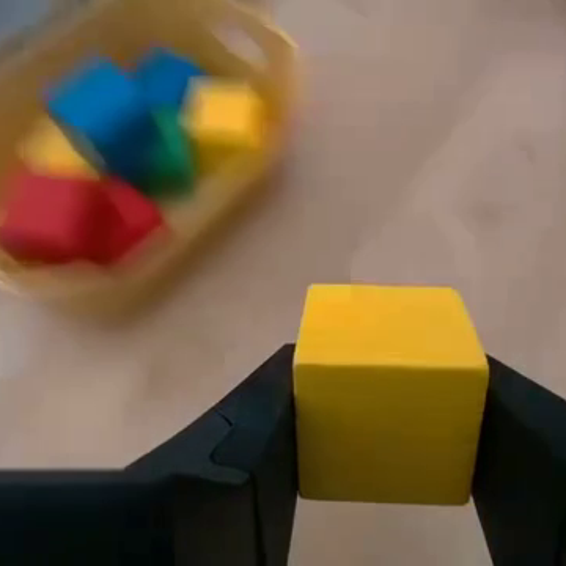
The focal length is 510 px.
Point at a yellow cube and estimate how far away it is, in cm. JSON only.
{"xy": [390, 385], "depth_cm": 8.0}
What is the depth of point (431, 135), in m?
0.273
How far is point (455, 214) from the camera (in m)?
0.253
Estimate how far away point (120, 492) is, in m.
0.035
